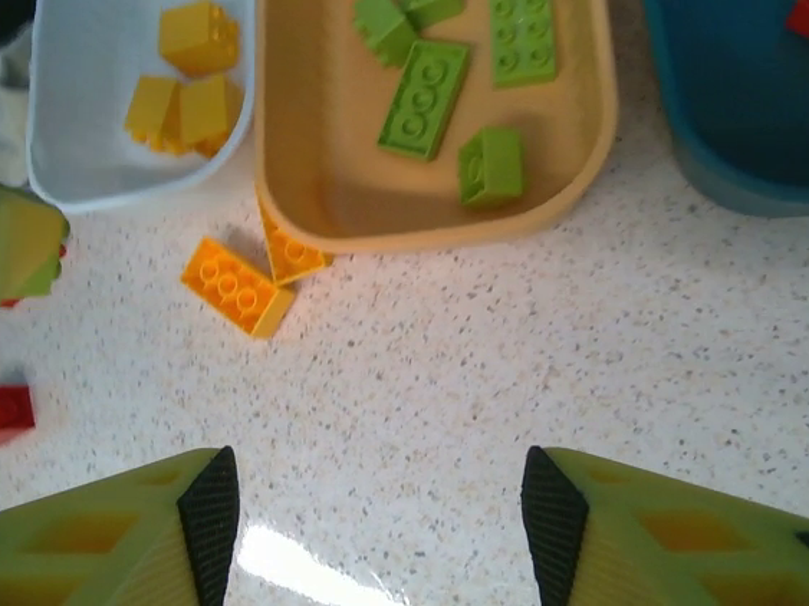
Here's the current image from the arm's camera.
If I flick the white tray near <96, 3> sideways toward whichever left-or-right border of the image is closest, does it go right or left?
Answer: left
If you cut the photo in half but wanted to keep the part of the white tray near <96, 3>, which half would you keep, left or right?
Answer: left
